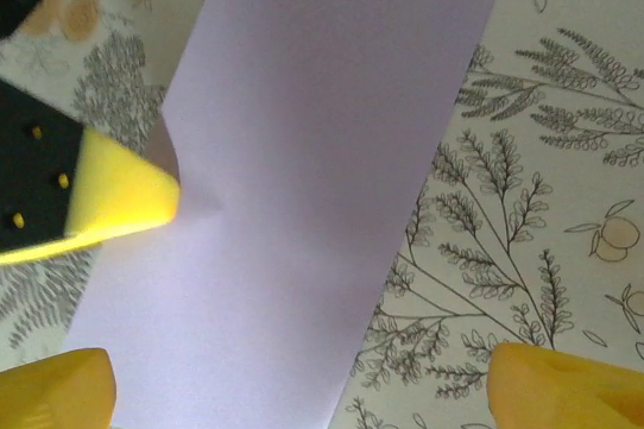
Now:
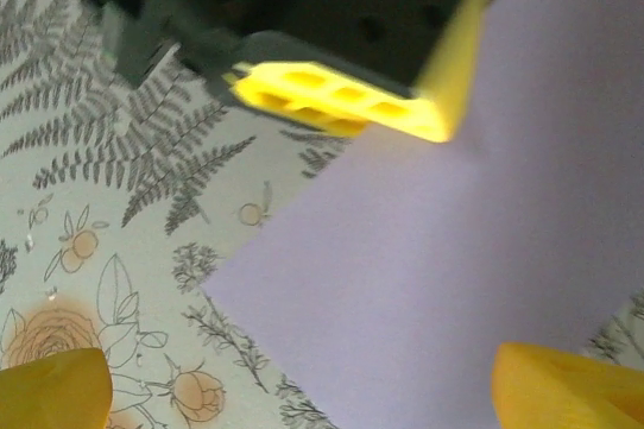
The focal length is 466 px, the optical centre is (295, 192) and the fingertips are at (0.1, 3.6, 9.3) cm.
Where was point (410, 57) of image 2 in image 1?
[53, 217]
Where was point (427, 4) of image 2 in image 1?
[53, 169]
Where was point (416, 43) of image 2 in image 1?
[54, 204]
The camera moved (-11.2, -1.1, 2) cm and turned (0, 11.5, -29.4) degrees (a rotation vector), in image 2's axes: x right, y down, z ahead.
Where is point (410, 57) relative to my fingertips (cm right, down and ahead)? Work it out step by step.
Match in image 1: (53, 217)
Lens distortion: small
With the camera's turn undone = (53, 217) rotated by (0, -11.5, 29.4) degrees = (-55, 56)
Disparity in x = -55 - 410 = -465 px
Pixels from centre = -55 - 295 = -350 px
Depth = (focal length * move right - pixels from centre * move ahead) / disparity = (466 * (-11.2) - (-350) * 2) / (-465) = (-5219.2 - (-700)) / (-465) = -4519.2 / (-465) = 9.7 cm
Right of the camera = (x - centre x) * depth / focal length = (410 - 295) * 9.7 / 466 = 2.4 cm
Down from the camera = (y - centre y) * depth / focal length = (57 - 192) * 9.7 / 466 = -2.8 cm
Offset = (right, down, depth) - fingertips = (2.4, -2.8, 9.7) - (0.1, 3.6, 9.3) = (2.3, -6.4, 0.4) cm
Would the fingertips close on that exact spot? no
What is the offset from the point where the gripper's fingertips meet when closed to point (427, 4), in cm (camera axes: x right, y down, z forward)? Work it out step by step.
Match in image 1: (53, 169)
Lens distortion: small
With the camera's turn undone = (53, 169) rotated by (0, -11.5, 29.4) degrees = (-26, 9)
Disparity in x = -26 - 427 = -453 px
Pixels from centre = -26 - 295 = -321 px
Depth = (focal length * move right - pixels from centre * move ahead) / disparity = (466 * (-11.2) - (-321) * 2) / (-453) = (-5219.2 - (-642)) / (-453) = -4577.2 / (-453) = 10.1 cm
Right of the camera = (x - centre x) * depth / focal length = (427 - 295) * 10.1 / 466 = 2.9 cm
Down from the camera = (y - centre y) * depth / focal length = (4 - 192) * 10.1 / 466 = -4.1 cm
Offset = (right, down, depth) - fingertips = (2.9, -4.1, 10.1) - (0.1, 3.6, 9.3) = (2.8, -7.7, 0.8) cm
Would the fingertips close on that exact spot? no
